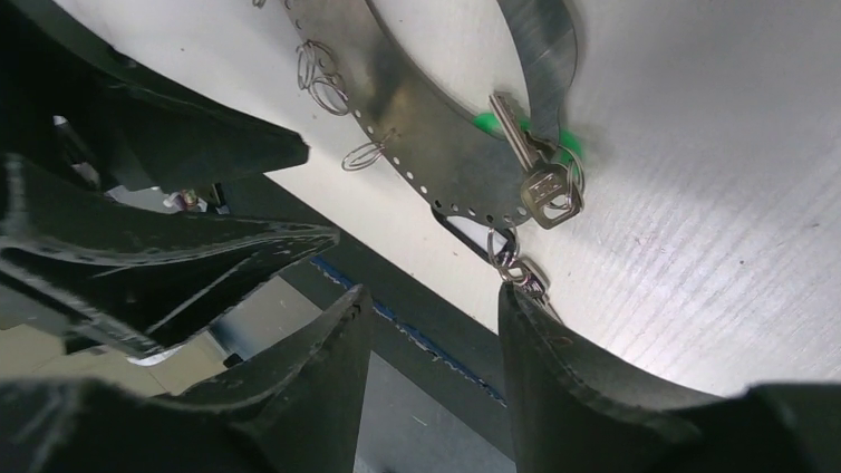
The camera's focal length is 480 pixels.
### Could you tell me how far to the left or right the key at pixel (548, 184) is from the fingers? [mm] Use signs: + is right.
+40

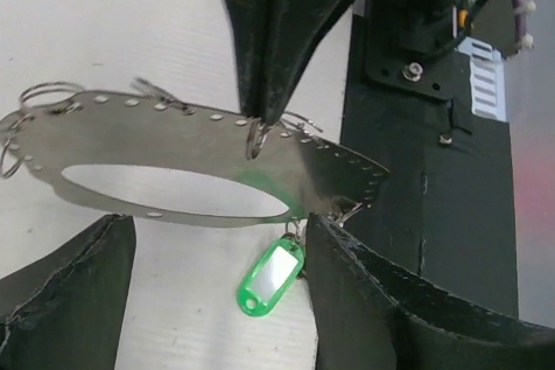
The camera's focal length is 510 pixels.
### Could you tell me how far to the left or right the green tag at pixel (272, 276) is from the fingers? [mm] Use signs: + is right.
+30

